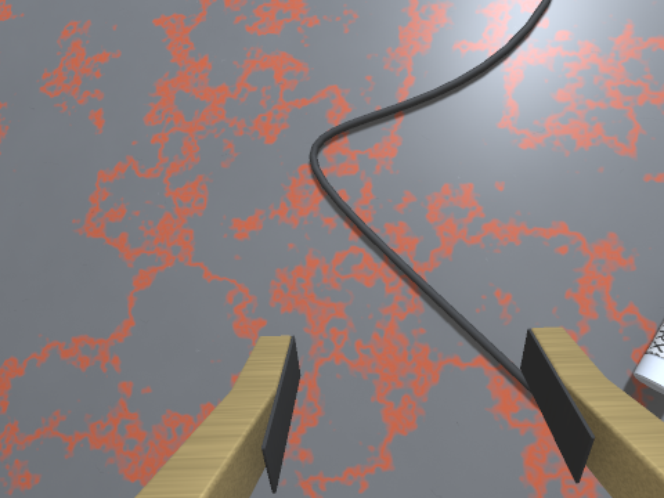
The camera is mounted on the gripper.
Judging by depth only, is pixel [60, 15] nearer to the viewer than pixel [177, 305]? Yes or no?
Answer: no
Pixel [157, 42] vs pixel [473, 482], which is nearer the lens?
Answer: pixel [473, 482]
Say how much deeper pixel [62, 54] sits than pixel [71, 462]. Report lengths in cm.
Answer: 6.5
